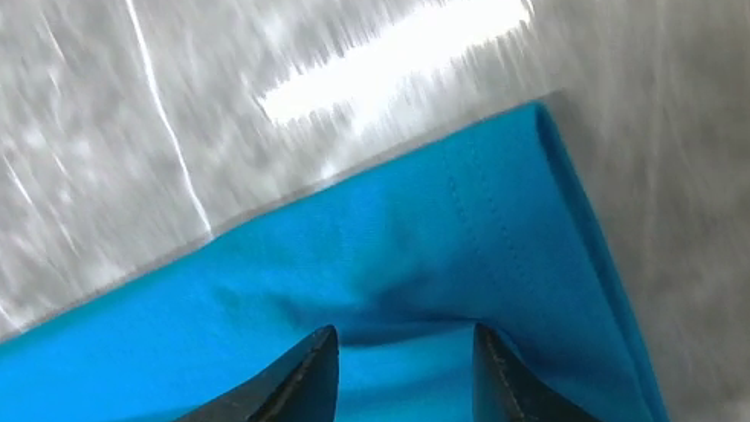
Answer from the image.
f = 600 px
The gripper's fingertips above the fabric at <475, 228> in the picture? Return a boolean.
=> false
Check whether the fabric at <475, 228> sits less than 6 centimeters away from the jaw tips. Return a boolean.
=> true
